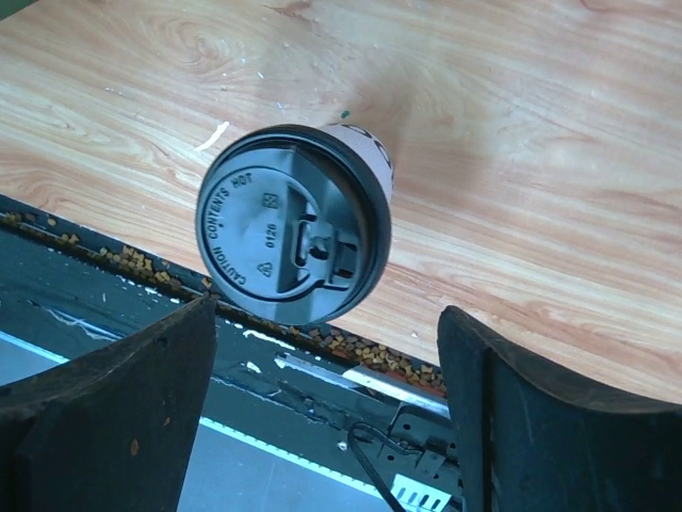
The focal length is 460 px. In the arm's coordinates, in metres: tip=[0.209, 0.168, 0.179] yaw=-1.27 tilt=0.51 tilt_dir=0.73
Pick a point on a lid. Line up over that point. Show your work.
Lid: pixel (293, 221)
Where the gripper would land: (352, 259)
Offset right in the picture ≈ -0.026 m
Offset up in the picture ≈ 0.013 m
Picture right, in the arm's axes = (cos(yaw), sin(yaw)) = (cos(-1.27), sin(-1.27)) = (0.296, -0.955)
Picture up, in the arm's axes = (-sin(yaw), cos(yaw)) = (0.955, 0.296)
Move = offset right * picture right + offset up * picture up = -0.026 * (0.296, -0.955) + 0.013 * (0.955, 0.296) = (0.005, 0.029) m
Target = tip + move = (0.209, 0.168) + (0.005, 0.029) = (0.214, 0.197) m
Distance to move = sqrt(0.005^2 + 0.029^2) = 0.029 m
Lined up to begin with (within 0.02 m)? 0.029 >= 0.02, so no
